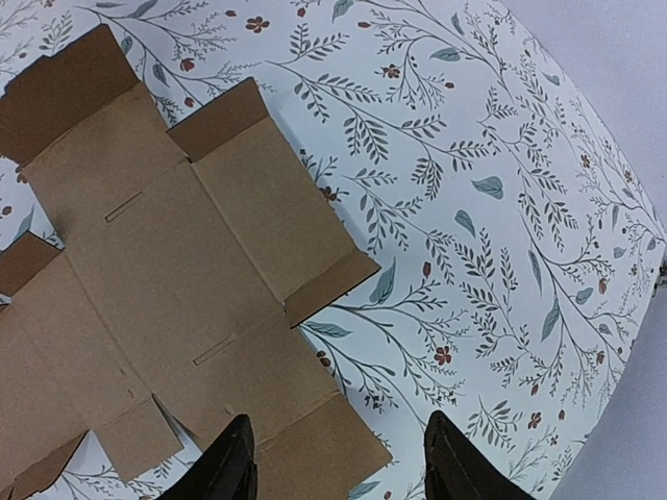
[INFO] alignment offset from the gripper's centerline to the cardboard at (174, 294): Left: 10 cm and down: 2 cm.
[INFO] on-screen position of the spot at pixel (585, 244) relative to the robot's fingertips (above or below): Above.
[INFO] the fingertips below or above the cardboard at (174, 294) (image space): Below.
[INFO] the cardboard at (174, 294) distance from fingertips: 15 cm.
